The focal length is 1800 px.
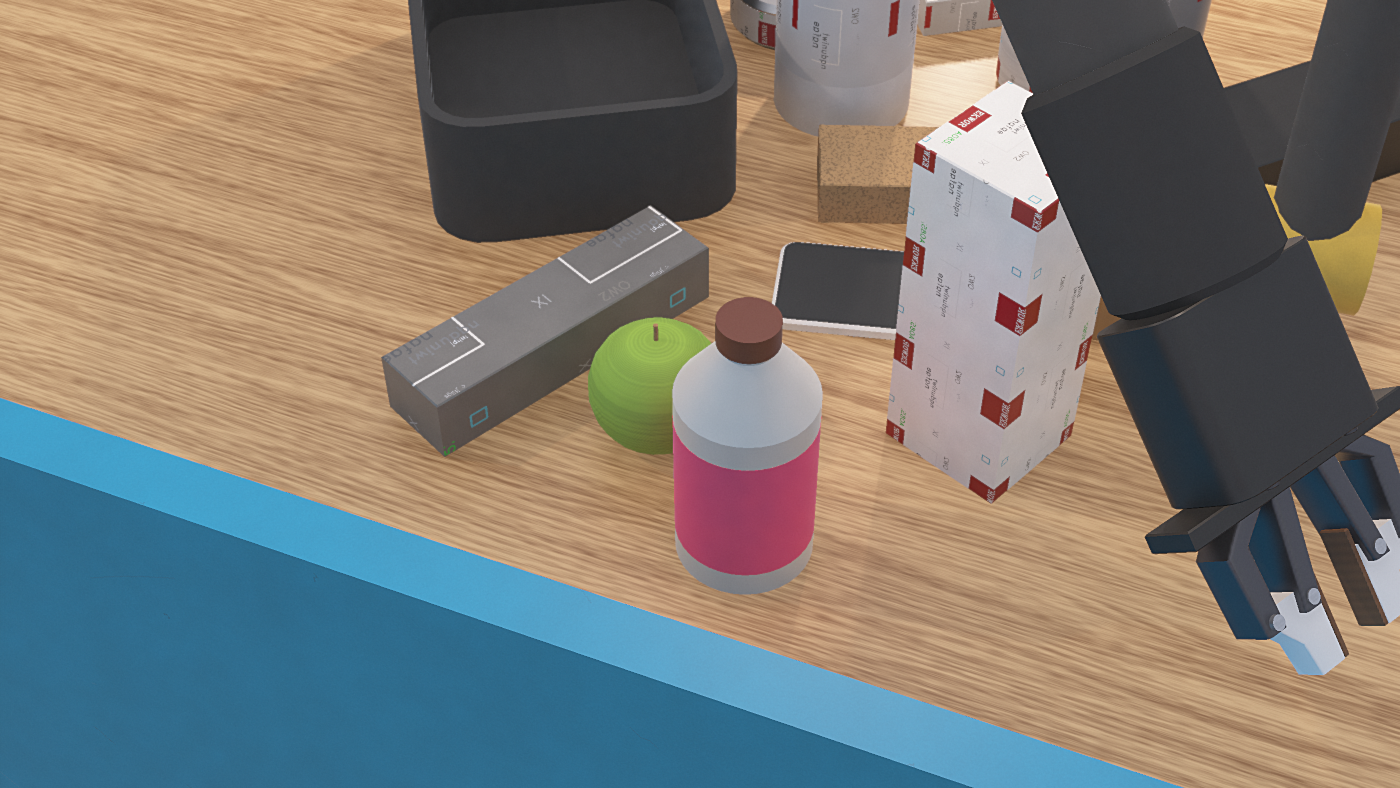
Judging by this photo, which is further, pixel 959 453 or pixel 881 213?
pixel 881 213

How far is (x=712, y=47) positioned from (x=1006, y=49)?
19.9 cm

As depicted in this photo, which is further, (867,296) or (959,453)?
(867,296)

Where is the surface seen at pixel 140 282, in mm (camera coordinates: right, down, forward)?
(-325, -65, 1042)

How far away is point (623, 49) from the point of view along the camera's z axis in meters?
1.200

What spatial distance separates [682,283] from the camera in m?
1.005

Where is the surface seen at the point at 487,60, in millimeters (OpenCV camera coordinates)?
(-141, -221, 1191)

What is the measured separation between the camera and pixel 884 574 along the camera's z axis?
0.888 metres

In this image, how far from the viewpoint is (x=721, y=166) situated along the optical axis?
1063 mm

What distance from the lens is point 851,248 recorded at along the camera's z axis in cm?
104.9

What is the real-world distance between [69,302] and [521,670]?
2.069 ft

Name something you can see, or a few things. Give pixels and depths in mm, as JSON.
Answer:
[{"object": "bottle", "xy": [746, 454], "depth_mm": 808}]

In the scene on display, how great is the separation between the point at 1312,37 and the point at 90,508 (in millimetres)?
945

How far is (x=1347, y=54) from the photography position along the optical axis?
0.794 metres

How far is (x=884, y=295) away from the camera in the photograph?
1.020m

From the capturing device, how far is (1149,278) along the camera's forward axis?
1.548ft

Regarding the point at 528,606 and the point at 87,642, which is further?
the point at 87,642

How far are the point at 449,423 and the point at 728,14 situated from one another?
1.432 ft
